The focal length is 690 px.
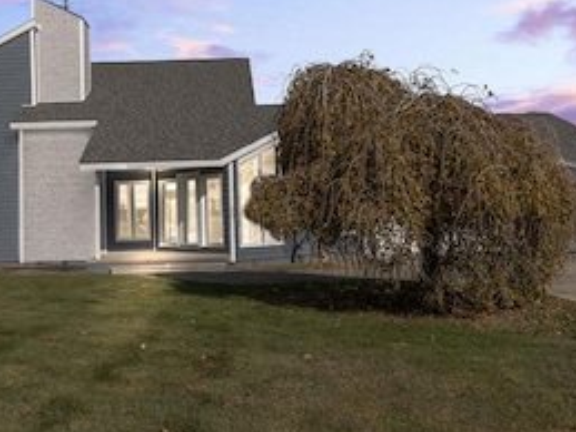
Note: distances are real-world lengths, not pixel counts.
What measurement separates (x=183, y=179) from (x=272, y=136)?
11.9 ft

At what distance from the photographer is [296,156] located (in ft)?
36.2

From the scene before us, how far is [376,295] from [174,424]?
24.6 ft

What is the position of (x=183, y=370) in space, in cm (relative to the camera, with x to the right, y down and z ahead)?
(-111, 161, 715)

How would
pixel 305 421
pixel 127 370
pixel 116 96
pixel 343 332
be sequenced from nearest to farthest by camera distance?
1. pixel 305 421
2. pixel 127 370
3. pixel 343 332
4. pixel 116 96

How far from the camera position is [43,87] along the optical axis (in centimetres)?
2209

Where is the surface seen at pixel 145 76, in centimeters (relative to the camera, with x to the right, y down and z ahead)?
(-515, -499, 2424)

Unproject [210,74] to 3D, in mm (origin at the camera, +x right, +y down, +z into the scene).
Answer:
(-2876, -5123, 24679)

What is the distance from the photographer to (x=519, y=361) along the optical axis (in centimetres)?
766

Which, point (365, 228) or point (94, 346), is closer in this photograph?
point (94, 346)

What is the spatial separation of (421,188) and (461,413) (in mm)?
4495

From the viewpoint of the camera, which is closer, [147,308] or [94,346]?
[94,346]

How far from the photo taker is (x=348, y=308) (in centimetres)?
1139

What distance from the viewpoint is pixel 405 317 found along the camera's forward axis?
417 inches

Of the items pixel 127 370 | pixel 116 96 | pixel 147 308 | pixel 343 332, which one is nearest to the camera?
pixel 127 370

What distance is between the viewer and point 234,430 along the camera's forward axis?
5.29m

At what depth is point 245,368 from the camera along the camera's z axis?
7.27 m

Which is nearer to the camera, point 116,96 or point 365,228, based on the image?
point 365,228

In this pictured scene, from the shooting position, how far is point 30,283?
14541 millimetres

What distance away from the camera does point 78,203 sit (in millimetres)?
20938

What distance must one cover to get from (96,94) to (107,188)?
11.5 feet

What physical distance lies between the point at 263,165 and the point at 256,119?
2378 mm

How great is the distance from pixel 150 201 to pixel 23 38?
22.1ft
